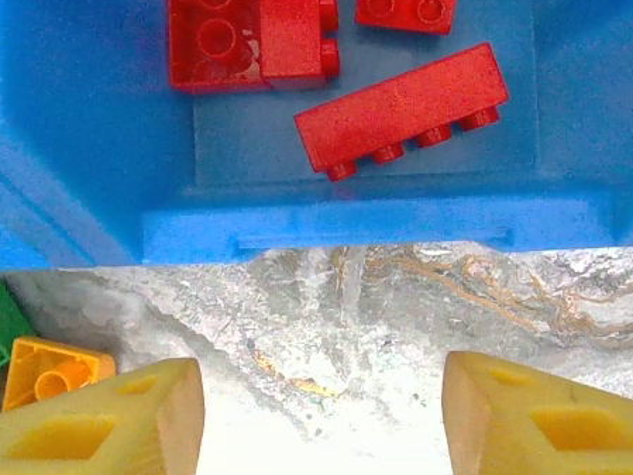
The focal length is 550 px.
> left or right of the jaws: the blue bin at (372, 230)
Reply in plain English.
Right, no doubt.
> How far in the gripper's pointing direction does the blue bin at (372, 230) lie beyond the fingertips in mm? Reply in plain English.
59 mm from the fingertips.
